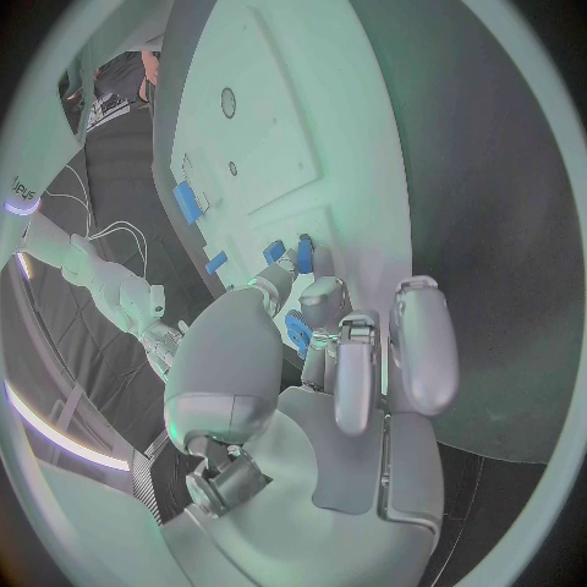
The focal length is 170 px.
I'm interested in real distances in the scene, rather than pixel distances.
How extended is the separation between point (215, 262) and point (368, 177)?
0.794 ft

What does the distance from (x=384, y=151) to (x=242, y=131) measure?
0.357 feet

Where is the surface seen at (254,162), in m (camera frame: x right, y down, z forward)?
(-0.033, -0.089, 0.117)

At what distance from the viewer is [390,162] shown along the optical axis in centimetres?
6.8

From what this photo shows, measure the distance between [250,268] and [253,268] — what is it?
0.011 m

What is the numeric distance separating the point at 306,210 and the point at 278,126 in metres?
0.053

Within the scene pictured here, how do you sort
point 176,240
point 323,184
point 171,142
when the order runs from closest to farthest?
point 323,184, point 171,142, point 176,240

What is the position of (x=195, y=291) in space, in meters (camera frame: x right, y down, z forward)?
(-0.760, -0.029, 1.112)

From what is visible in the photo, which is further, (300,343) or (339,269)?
(300,343)

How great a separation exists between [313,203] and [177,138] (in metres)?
0.264

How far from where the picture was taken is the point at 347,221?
0.105 meters

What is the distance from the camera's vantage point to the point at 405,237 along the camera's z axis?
0.085 m

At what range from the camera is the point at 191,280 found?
42.22 inches

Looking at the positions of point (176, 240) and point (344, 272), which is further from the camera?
point (176, 240)

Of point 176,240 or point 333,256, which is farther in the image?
point 176,240

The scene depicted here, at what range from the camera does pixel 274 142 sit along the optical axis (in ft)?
0.314

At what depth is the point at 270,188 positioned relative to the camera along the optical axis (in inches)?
4.85

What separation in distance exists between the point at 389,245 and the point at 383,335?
75mm

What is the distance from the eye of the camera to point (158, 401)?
0.909 m

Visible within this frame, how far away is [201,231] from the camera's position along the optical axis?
323 mm

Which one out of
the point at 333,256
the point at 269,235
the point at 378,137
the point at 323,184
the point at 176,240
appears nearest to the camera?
the point at 378,137

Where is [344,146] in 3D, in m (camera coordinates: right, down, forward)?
(0.028, -0.070, 0.078)

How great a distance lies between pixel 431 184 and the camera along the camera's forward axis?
6.3 cm
